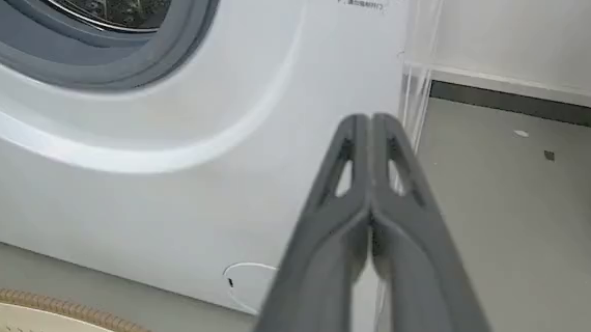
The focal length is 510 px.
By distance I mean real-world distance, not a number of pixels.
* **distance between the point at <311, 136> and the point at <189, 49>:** 5 inches.
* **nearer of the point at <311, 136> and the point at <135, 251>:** The point at <311, 136>.
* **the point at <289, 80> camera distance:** 14 inches.
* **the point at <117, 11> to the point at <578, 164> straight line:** 29 inches.
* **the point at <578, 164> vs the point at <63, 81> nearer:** The point at <63, 81>.
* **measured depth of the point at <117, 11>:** 25 inches.
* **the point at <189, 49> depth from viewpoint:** 16 inches.
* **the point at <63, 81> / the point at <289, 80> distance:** 9 inches.
